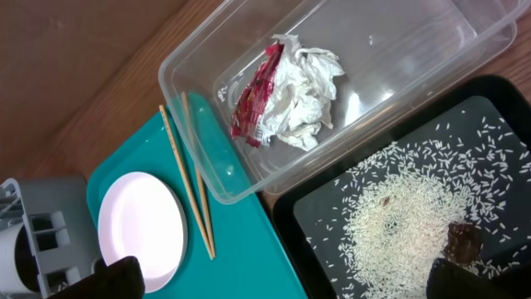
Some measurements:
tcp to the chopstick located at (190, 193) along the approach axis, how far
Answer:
About 30.3 cm.
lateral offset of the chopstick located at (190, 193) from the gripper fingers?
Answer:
Left by 13.6 cm.
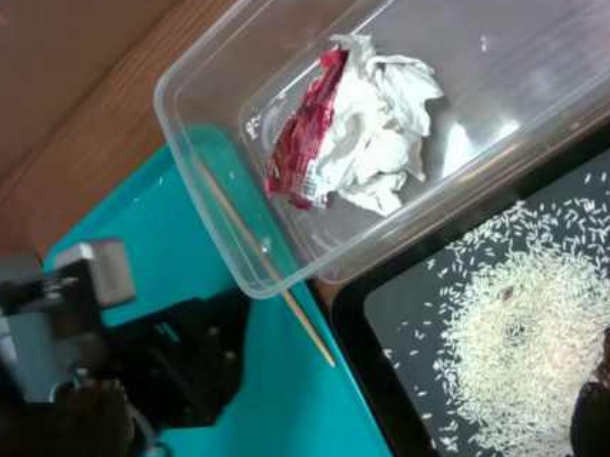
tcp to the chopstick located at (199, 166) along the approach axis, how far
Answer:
About 25.0 cm.
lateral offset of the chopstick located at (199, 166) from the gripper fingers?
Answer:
Left by 10.9 cm.
